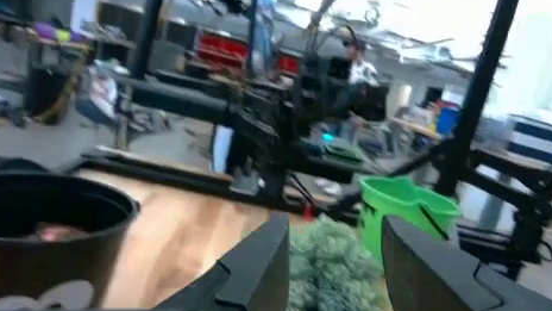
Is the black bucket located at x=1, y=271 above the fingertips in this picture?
no
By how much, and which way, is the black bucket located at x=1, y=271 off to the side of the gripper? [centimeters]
left 21.1 centimeters
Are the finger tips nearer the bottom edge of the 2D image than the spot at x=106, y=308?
no
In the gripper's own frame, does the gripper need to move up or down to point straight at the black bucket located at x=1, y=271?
down
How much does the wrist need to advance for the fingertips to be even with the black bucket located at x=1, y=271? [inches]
4.6 inches
